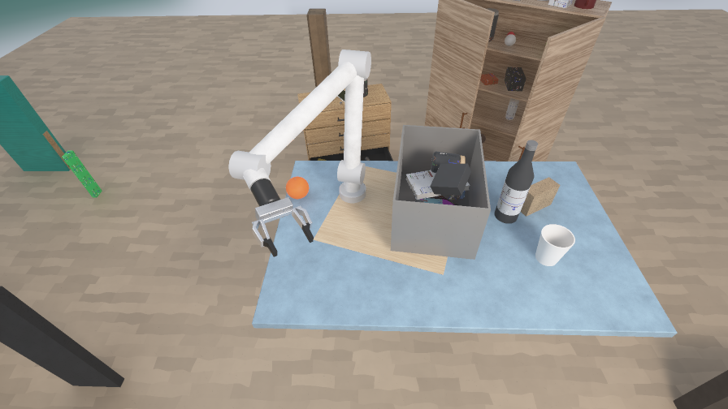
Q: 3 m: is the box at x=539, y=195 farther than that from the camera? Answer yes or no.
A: no
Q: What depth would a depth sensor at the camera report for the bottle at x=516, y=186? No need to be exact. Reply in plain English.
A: About 1.1 m from the camera.
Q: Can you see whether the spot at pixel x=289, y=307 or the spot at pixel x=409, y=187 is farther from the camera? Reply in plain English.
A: Probably the spot at pixel x=409, y=187.
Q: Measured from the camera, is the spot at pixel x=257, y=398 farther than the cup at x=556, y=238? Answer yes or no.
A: yes
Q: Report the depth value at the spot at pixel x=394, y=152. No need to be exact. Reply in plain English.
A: Maybe 2.8 m.
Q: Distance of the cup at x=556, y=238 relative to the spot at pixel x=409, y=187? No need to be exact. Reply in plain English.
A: Around 0.5 m.
